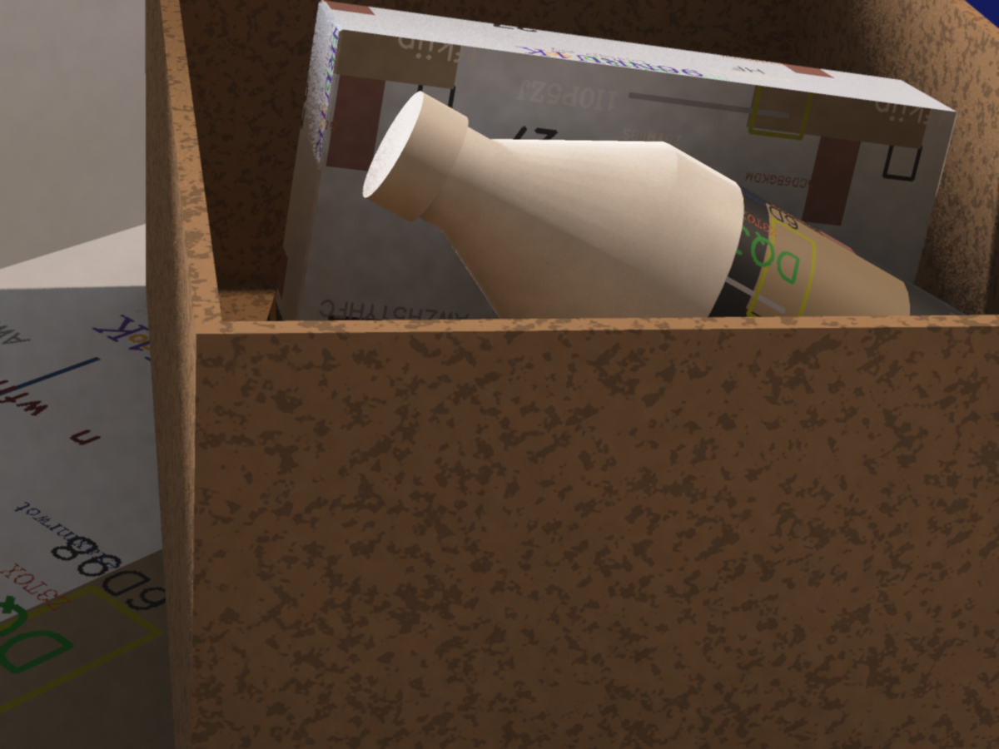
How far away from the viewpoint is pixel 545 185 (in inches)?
19.85

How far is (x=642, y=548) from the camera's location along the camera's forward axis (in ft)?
1.508

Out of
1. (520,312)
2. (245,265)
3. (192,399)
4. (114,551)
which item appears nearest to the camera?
(192,399)

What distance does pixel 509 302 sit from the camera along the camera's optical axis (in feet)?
1.685

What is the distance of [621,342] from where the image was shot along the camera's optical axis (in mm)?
434

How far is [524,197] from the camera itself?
0.503 m

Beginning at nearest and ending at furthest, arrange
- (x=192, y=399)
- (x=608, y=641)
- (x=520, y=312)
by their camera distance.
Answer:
1. (x=192, y=399)
2. (x=608, y=641)
3. (x=520, y=312)

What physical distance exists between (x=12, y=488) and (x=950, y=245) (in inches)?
12.56

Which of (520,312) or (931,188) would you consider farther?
(931,188)

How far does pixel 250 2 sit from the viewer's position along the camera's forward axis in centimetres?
77.0

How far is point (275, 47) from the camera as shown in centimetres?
78.0

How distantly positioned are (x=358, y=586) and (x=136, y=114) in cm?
56.8

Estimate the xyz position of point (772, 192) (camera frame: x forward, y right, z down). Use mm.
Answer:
(592, 79, -52)

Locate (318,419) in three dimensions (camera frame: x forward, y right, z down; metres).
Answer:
(0.429, -0.038, 0.009)

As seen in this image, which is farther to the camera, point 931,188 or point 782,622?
point 931,188

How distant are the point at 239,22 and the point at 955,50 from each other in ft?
0.886

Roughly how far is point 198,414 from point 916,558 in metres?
0.170

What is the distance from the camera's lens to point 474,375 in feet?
1.414

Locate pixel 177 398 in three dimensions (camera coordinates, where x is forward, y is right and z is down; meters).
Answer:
(0.514, -0.081, 0.006)

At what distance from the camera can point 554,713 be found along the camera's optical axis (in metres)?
0.477

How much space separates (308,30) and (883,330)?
0.389 meters

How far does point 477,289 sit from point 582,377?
0.150m
